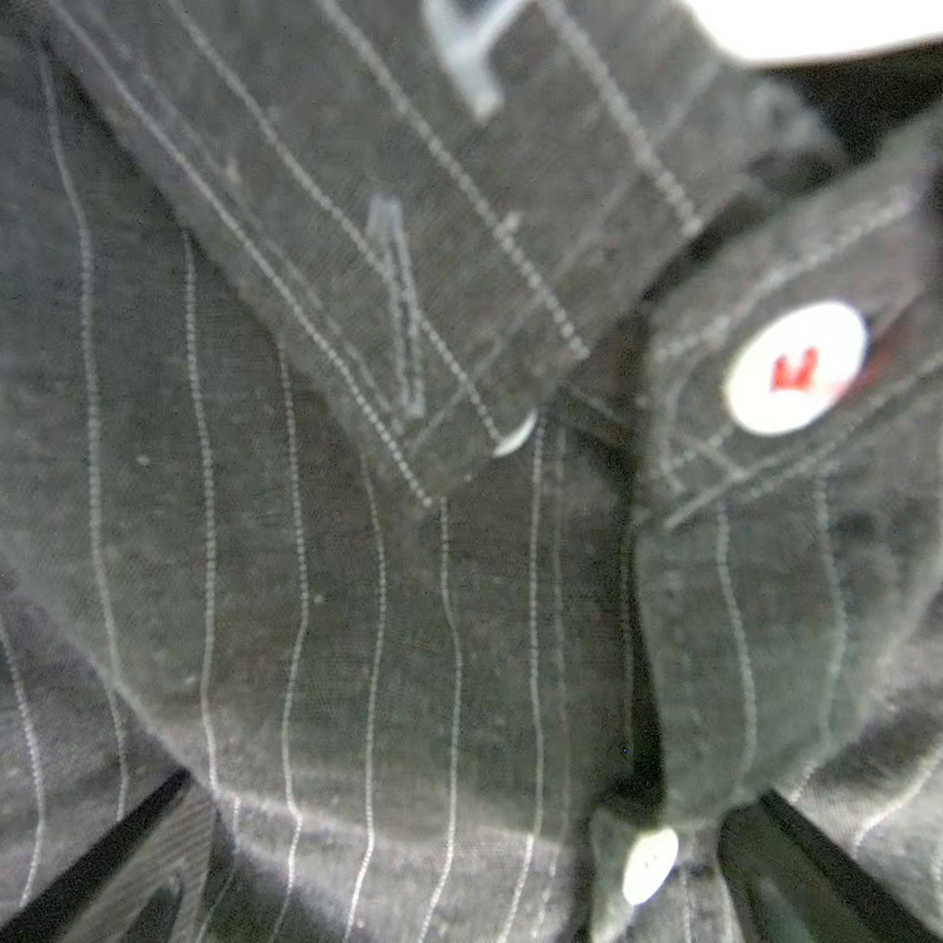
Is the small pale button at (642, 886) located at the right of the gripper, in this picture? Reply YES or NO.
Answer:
YES
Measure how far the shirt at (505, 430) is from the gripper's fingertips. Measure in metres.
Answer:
0.062 metres
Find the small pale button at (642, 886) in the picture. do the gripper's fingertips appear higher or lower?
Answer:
higher
